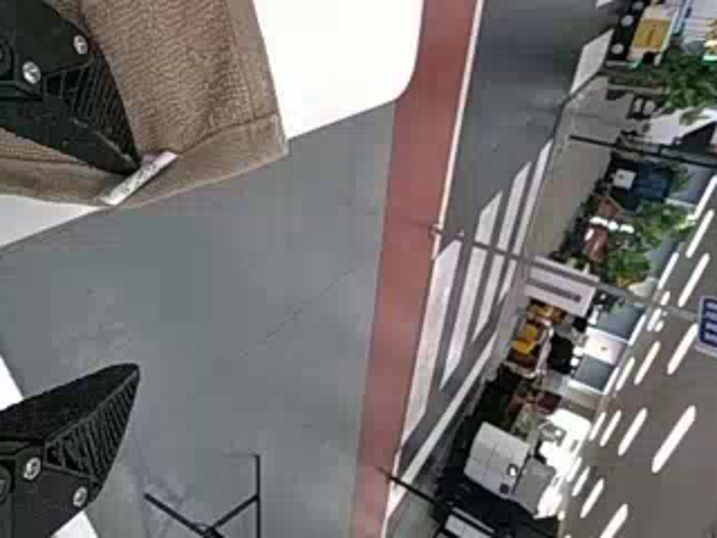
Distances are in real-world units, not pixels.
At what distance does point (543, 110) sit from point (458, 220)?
2.17 metres

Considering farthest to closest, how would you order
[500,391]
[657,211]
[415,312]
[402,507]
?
1. [657,211]
2. [500,391]
3. [402,507]
4. [415,312]

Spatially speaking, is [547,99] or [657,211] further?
[657,211]

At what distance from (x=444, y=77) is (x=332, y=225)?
1.15 m

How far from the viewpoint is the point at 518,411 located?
32.242 ft

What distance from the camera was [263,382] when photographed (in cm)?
208.7

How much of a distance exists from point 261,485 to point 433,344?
2504 mm

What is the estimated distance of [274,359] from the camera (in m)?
2.11

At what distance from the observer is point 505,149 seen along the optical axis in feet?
14.38

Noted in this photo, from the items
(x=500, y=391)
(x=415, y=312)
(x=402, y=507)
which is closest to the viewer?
(x=415, y=312)

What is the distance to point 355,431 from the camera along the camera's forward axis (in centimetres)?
350.5

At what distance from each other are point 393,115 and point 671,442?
7195 mm

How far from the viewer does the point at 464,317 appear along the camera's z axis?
5426mm

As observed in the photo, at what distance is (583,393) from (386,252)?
55.240ft

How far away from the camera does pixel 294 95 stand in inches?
14.00

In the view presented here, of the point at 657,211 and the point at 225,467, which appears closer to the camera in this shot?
the point at 225,467

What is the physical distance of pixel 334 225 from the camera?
2.16 m

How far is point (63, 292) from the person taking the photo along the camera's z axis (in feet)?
3.62

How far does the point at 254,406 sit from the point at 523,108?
360.1 centimetres

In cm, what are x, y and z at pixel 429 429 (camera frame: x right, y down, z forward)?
(83.8, 193.8, 596.9)

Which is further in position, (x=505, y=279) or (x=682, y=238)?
(x=682, y=238)

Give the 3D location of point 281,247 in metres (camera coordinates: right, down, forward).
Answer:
(-0.299, -0.082, 1.850)

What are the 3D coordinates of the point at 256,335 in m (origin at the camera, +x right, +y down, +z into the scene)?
(-0.410, 0.264, 1.920)
